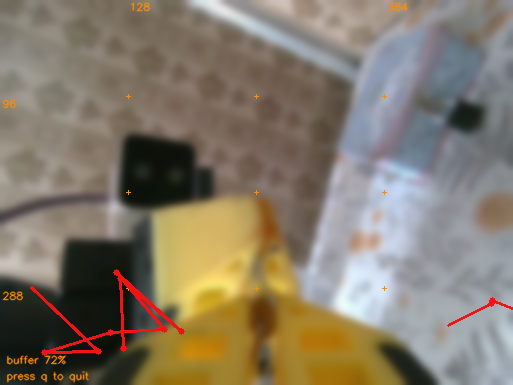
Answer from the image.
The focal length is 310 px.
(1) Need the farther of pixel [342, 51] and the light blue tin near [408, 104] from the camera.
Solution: Pixel [342, 51]
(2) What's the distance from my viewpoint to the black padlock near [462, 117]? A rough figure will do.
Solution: 0.35 m
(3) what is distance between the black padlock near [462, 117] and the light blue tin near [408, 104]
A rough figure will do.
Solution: 0.06 m
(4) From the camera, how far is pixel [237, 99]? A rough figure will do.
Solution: 0.70 m
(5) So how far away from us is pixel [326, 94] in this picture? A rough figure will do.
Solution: 0.76 m
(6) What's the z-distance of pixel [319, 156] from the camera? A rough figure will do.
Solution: 0.74 m
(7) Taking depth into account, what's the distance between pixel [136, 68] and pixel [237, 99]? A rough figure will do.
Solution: 0.22 m
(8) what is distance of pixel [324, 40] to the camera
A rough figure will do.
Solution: 0.72 m
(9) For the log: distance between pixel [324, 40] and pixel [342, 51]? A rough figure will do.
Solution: 0.05 m
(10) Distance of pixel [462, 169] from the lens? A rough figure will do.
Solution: 0.35 m
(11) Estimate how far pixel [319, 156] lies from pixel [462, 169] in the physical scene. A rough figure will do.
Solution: 0.41 m
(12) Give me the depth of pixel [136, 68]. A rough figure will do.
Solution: 0.64 m
